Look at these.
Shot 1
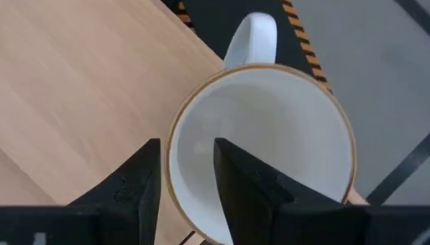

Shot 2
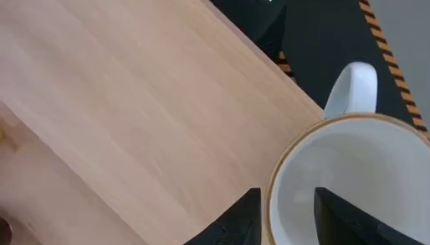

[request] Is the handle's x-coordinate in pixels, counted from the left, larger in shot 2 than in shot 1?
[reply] Yes
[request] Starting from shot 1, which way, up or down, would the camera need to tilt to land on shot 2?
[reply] Up
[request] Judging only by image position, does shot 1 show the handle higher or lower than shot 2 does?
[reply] Higher
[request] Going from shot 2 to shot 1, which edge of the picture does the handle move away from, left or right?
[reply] Right
